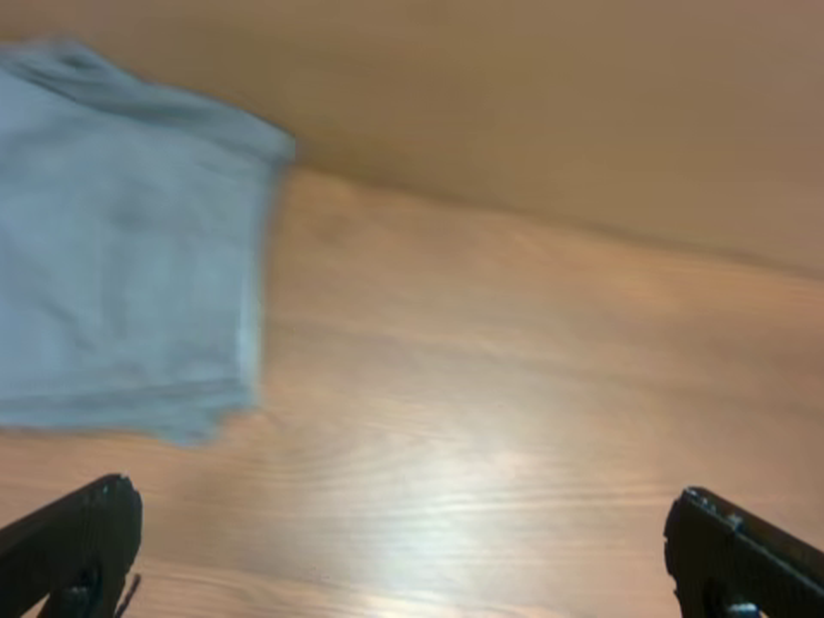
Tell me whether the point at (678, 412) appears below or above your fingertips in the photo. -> above
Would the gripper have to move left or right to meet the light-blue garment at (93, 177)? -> left
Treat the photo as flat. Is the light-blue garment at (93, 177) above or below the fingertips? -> above
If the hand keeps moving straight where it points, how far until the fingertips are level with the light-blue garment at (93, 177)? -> 0.367 meters
